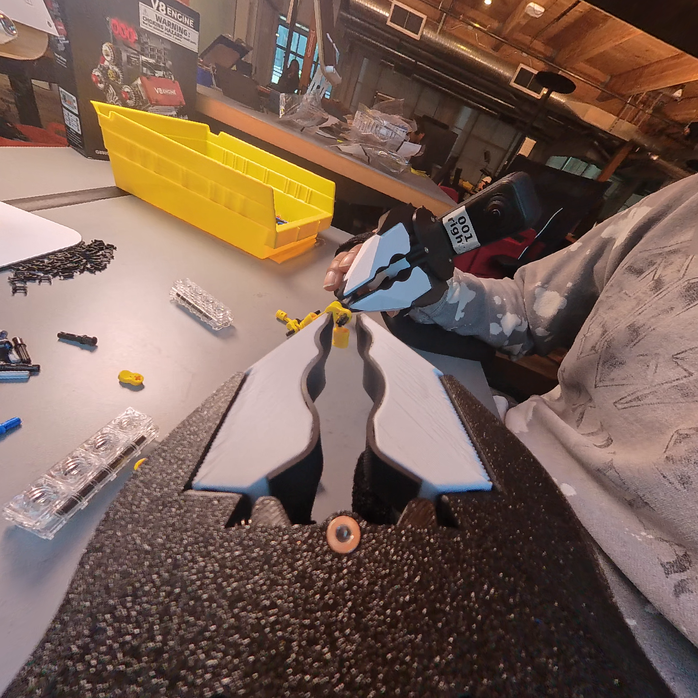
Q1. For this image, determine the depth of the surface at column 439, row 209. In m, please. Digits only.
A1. 0.637

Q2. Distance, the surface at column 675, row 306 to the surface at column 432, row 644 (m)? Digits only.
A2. 0.305

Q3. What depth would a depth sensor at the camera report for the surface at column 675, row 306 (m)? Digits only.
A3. 0.221

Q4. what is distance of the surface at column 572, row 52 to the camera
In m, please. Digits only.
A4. 4.725

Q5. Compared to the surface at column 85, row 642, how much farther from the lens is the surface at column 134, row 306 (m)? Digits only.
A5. 0.230

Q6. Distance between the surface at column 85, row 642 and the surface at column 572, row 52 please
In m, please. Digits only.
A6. 7.651

